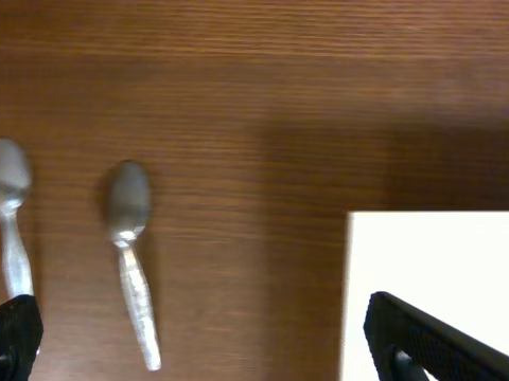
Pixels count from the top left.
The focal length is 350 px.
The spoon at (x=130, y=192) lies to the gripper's left.
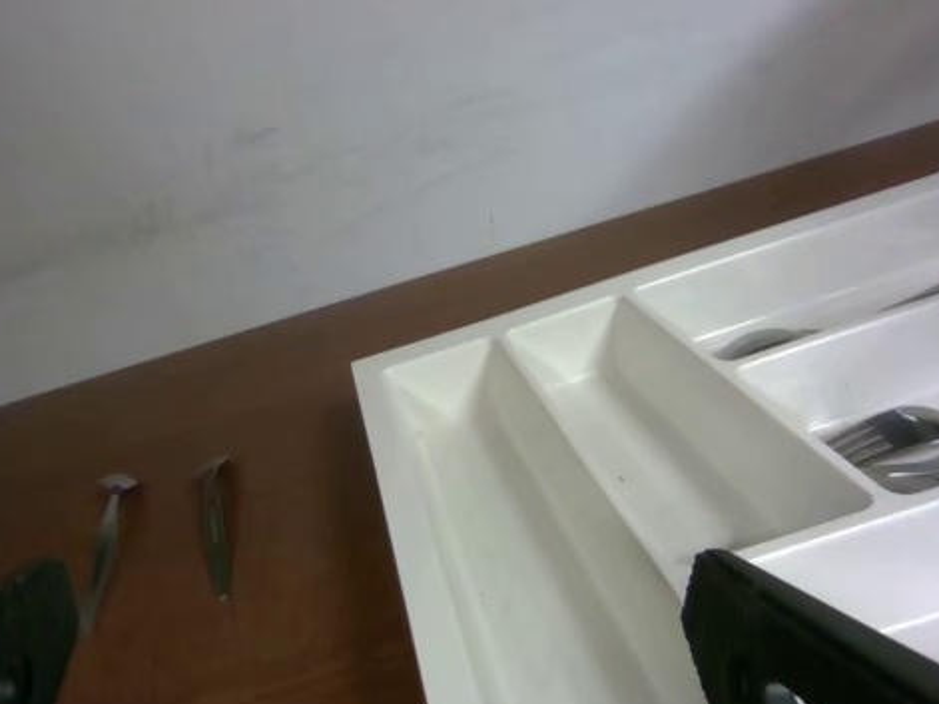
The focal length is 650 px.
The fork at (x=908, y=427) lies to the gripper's right.
